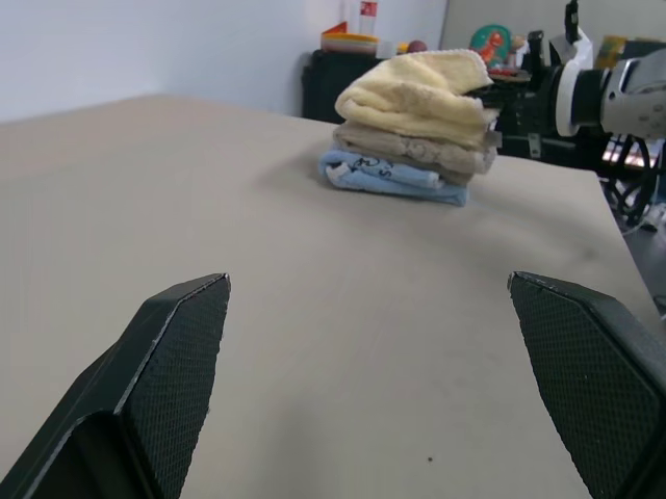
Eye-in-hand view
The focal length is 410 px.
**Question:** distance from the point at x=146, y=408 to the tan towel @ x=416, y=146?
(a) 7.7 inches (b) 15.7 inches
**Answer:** (b) 15.7 inches

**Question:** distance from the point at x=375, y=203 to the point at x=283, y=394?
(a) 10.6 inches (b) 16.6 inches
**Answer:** (a) 10.6 inches

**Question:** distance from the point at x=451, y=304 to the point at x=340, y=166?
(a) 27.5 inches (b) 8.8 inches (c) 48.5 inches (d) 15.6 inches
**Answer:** (b) 8.8 inches

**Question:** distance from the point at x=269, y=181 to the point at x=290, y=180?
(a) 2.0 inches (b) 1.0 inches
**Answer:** (b) 1.0 inches

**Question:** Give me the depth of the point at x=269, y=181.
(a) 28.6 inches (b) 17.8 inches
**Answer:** (b) 17.8 inches

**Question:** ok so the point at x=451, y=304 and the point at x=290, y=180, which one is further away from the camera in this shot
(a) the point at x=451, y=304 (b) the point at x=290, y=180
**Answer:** (b) the point at x=290, y=180

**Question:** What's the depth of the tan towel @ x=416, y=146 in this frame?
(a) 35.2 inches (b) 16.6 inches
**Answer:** (b) 16.6 inches

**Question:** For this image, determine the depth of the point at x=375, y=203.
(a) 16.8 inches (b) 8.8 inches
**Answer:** (a) 16.8 inches

